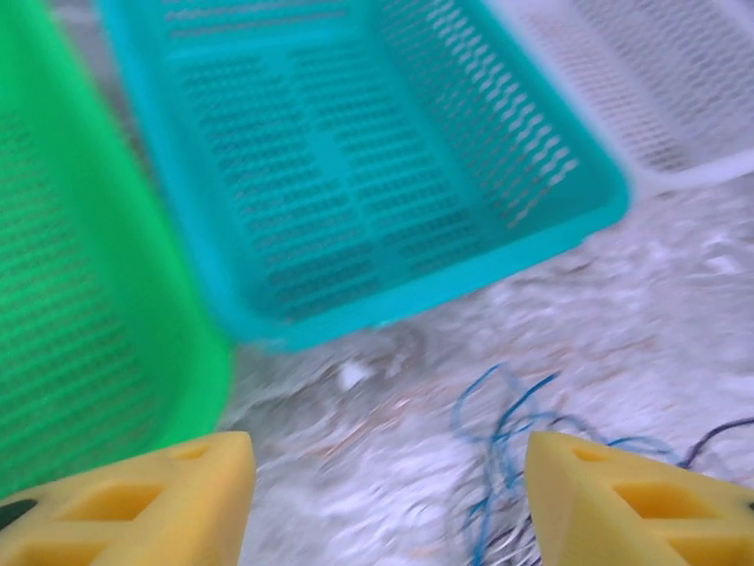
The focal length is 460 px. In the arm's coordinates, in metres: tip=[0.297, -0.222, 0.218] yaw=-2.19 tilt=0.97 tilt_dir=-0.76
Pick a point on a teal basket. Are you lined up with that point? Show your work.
Teal basket: at (368, 159)
Where the gripper would land if lowered vertically: (319, 512)
Offset right in the picture ≈ 0.022 m
Offset up in the picture ≈ 0.265 m
Picture right, in the arm's axes = (cos(yaw), sin(yaw)) = (cos(-2.19), sin(-2.19)) = (-0.580, -0.814)
Picture up, in the arm's axes = (-sin(yaw), cos(yaw)) = (0.814, -0.580)
Move = offset right * picture right + offset up * picture up = 0.022 * (-0.580, -0.814) + 0.265 * (0.814, -0.580) = (0.203, -0.172) m
Goal = tip + move = (0.297, -0.222) + (0.203, -0.172) = (0.500, -0.394) m
Distance to move = sqrt(0.203^2 + (-0.172)^2) = 0.266 m
Lined up (within 0.02 m)? 0.266 >= 0.02, so no
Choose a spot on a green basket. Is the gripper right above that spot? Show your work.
Green basket: at (116, 362)
Where the gripper would land if lowered vertically: (319, 512)
Offset right in the picture ≈ -0.127 m
Offset up in the picture ≈ 0.078 m
Picture right, in the arm's axes = (cos(yaw), sin(yaw)) = (cos(-2.19), sin(-2.19)) = (-0.580, -0.814)
Picture up, in the arm's axes = (-sin(yaw), cos(yaw)) = (0.814, -0.580)
Move = offset right * picture right + offset up * picture up = -0.127 * (-0.580, -0.814) + 0.078 * (0.814, -0.580) = (0.137, 0.058) m
Goal = tip + move = (0.297, -0.222) + (0.137, 0.058) = (0.434, -0.164) m
Distance to move = sqrt(0.137^2 + 0.058^2) = 0.149 m
Lined up (within 0.02 m)? 0.149 >= 0.02, so no
